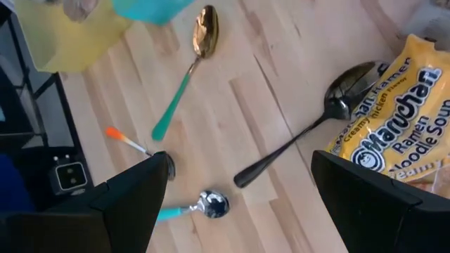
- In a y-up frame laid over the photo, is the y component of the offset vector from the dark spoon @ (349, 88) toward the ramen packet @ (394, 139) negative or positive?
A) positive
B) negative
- B) negative
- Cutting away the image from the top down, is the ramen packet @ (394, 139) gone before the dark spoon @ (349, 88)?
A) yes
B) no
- B) no
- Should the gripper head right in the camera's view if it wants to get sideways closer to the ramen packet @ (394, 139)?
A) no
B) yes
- B) yes
